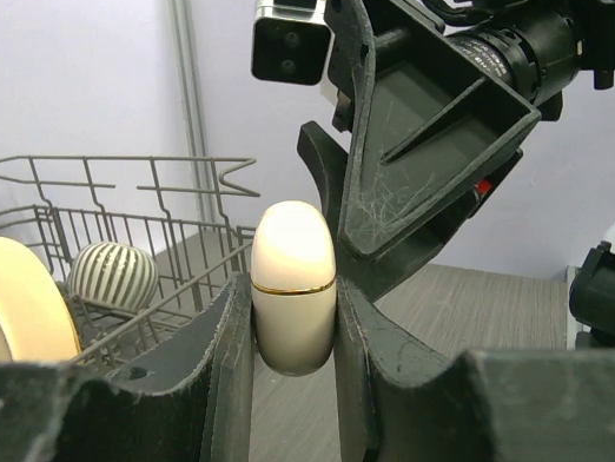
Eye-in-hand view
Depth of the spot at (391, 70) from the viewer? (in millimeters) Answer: approximately 179 millimeters
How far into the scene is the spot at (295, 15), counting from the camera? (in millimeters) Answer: approximately 238 millimeters
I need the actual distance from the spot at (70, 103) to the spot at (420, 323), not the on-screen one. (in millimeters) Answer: approximately 641 millimeters
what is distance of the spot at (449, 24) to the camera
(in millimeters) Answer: approximately 239 millimeters
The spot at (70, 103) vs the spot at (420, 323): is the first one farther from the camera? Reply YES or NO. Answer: YES
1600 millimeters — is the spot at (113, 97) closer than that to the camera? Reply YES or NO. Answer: YES
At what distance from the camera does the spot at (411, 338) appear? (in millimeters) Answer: approximately 93 millimeters
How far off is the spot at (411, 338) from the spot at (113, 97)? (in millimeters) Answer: approximately 845 millimeters
